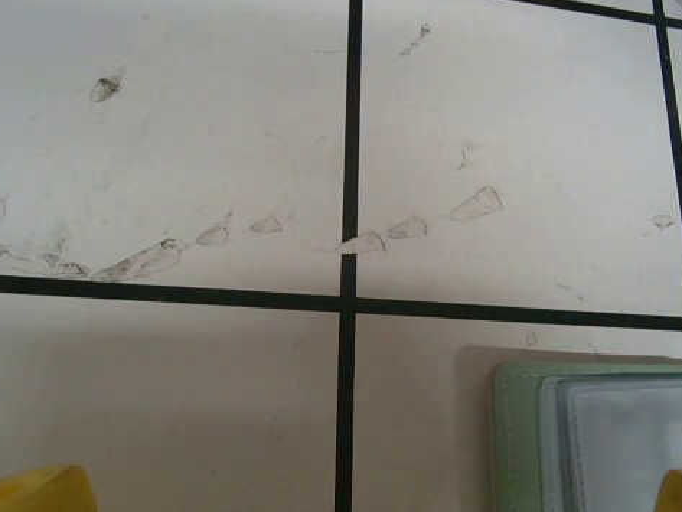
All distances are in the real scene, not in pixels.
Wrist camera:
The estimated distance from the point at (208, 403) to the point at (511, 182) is 3.8in.
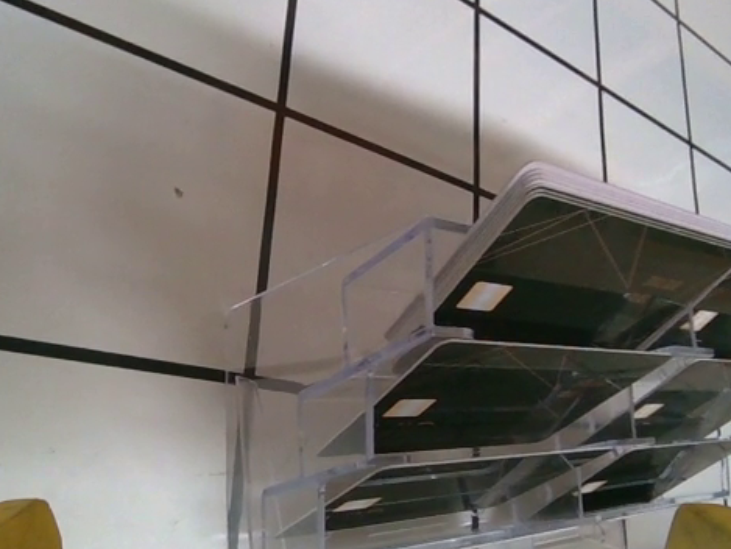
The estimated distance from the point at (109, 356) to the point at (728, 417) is 8.9in.
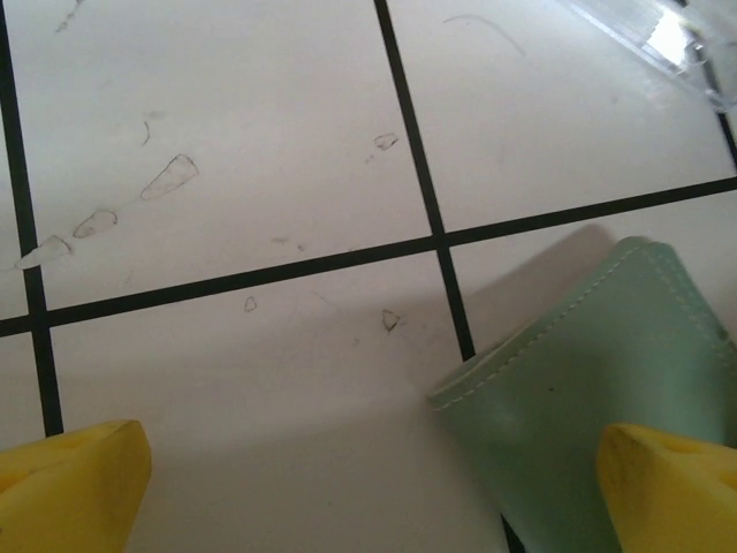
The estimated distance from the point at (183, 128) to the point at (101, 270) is 1.6in.
